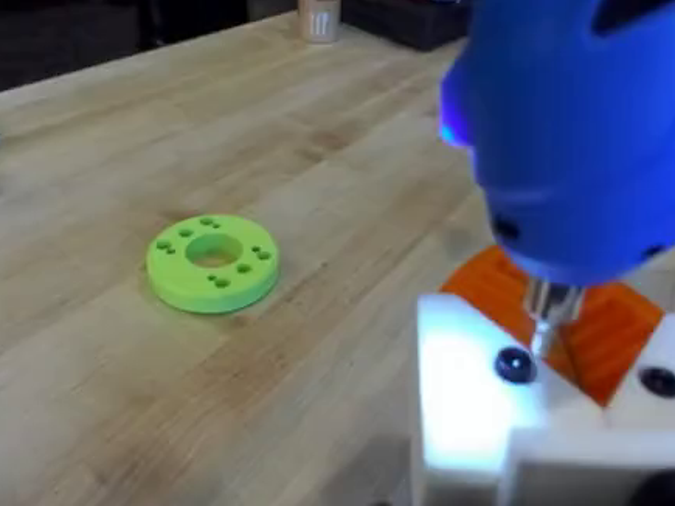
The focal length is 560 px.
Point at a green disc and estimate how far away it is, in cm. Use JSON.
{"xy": [214, 252], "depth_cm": 40.3}
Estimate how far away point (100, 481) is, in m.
0.273
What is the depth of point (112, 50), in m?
2.588
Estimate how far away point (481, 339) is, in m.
0.124
